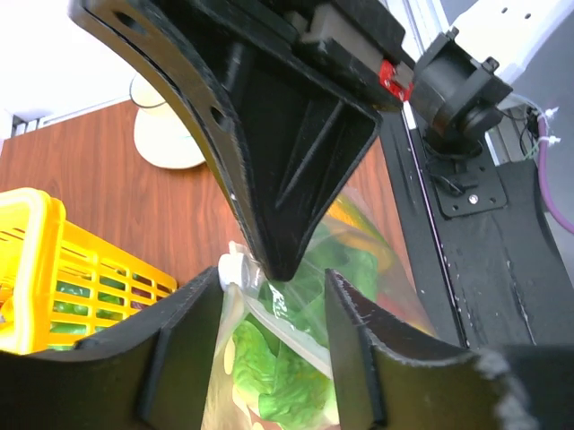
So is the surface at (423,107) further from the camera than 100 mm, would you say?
yes
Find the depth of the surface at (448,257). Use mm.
396
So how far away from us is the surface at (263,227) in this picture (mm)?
133
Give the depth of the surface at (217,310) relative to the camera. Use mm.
115
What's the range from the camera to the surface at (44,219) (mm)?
259
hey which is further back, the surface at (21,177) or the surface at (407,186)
surface at (21,177)
